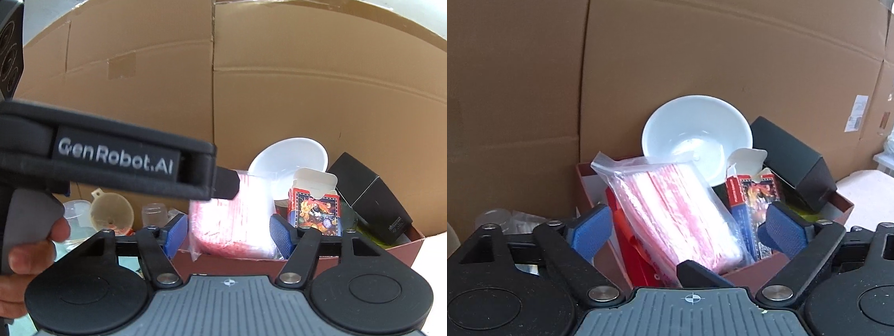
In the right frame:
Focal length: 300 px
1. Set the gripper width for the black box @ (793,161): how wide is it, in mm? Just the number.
45
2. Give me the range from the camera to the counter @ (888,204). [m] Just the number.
0.543
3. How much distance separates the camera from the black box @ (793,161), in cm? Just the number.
29.2
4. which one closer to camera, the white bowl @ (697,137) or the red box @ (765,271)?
red box
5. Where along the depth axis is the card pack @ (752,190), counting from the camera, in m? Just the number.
0.268
